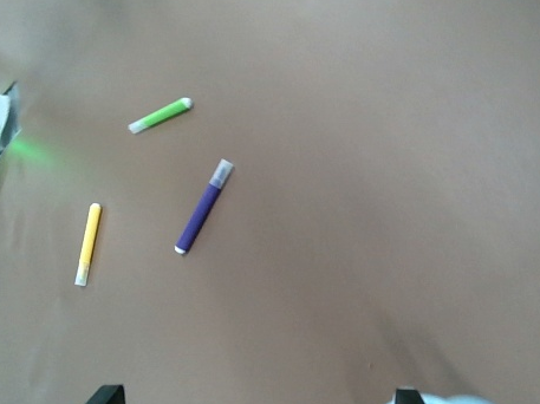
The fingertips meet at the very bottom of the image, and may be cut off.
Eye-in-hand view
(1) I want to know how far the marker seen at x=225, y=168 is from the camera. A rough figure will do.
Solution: 57 cm, roughly.
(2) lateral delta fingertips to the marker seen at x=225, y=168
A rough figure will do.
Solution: 7 cm to the left or so.
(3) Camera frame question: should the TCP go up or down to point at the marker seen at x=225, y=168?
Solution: Move the hand up.
